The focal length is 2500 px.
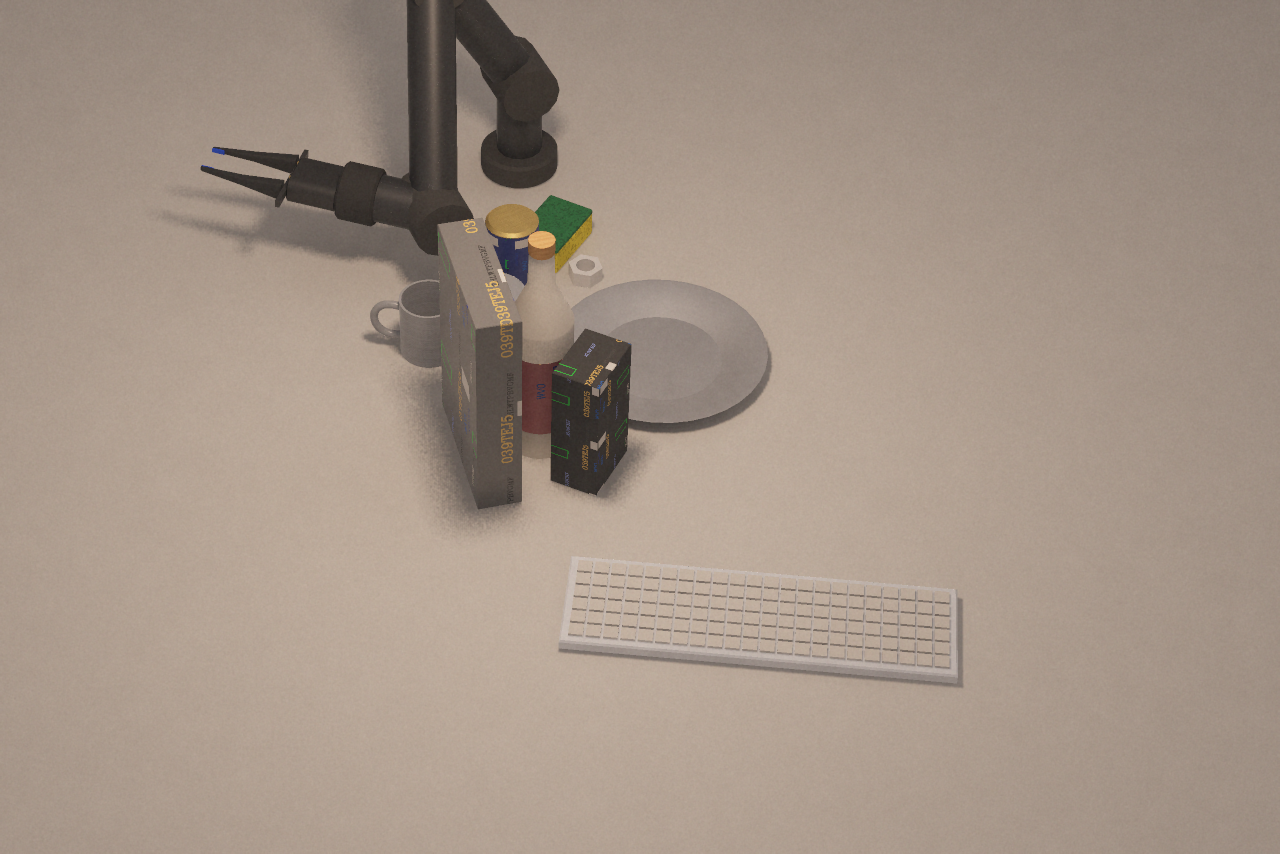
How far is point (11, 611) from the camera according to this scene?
8.999ft

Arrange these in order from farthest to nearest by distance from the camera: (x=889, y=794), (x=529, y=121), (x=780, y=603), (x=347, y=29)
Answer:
1. (x=347, y=29)
2. (x=529, y=121)
3. (x=780, y=603)
4. (x=889, y=794)

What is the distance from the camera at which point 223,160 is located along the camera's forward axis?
131.35 inches

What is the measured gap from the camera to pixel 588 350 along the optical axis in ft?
9.288

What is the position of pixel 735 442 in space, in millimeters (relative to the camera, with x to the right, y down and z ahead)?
(114, 18, 2977)

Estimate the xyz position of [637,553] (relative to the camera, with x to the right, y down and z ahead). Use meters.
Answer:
(-0.003, 0.143, 2.839)

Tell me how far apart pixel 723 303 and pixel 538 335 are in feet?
1.281

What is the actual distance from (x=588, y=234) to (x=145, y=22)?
0.783 meters

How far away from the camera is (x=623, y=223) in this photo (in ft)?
10.725

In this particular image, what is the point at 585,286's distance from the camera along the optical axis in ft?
10.405

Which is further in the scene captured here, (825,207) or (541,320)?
(825,207)

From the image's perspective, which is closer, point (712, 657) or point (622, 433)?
point (712, 657)

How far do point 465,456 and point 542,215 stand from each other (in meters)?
0.443

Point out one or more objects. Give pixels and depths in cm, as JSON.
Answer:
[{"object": "box", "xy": [590, 411], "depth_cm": 281.4}, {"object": "mug", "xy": [415, 323], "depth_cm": 300.7}]

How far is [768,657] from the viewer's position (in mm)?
2714

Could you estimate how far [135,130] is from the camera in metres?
3.377

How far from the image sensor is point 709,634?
107.67 inches

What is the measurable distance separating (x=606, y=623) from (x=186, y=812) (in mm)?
497
